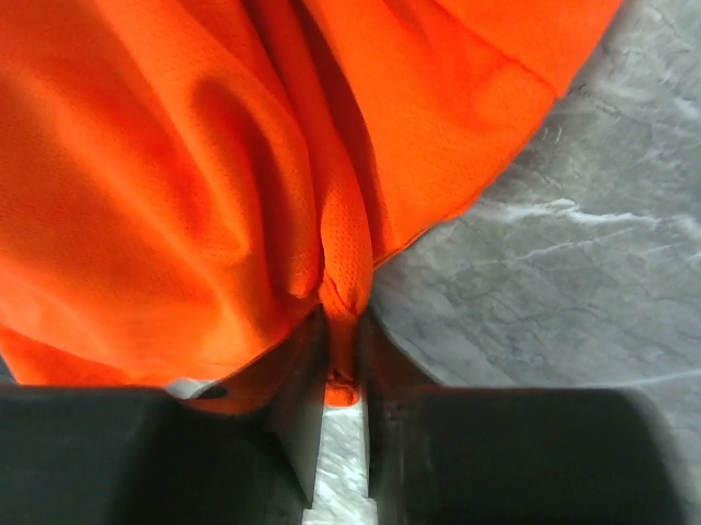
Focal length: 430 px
The range from the camera to the point at column 355, row 137 is 11 centimetres.
In camera coordinates, the point at column 368, row 73 has a depth of 9 centimetres.
The extra depth of the point at column 337, row 501 over the point at column 241, row 254 is 12 centimetres.
Along the camera's viewing axis, the point at column 622, row 196 is 10 centimetres out.
